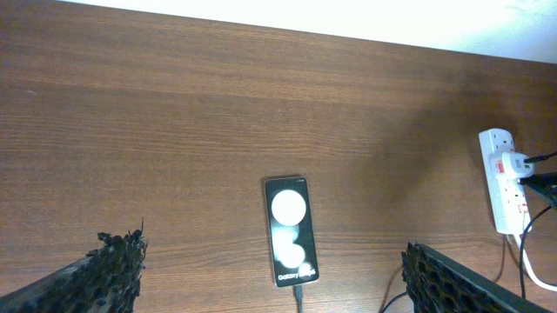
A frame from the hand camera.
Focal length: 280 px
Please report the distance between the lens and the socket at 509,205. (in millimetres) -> 536 millimetres
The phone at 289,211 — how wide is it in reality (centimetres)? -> 7.0 centimetres
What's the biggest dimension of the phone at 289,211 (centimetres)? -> 16.6 centimetres
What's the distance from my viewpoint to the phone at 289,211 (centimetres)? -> 45.6 centimetres
